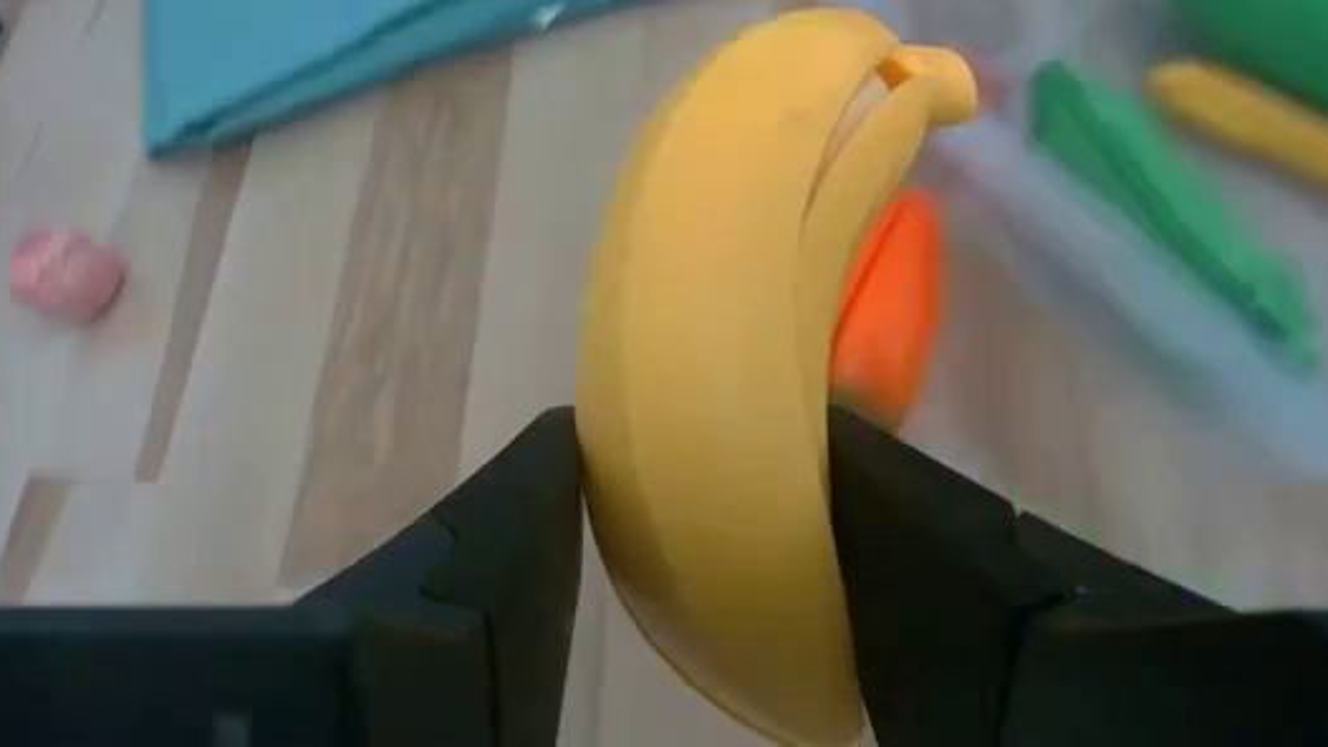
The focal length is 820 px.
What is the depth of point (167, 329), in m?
0.257
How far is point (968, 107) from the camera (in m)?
0.122
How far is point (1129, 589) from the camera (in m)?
0.060
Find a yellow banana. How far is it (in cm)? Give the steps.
Pixel: (753, 193)
Endpoints: (691, 681), (815, 11)
Span in pixels = sqrt((815 - 691)^2 + (681 - 11)^2) = 681 px
Actual span: about 8.4 cm
Depth = focal length * actual span / span in pixels = 820 * 8.4 / 681 = 10.1 cm
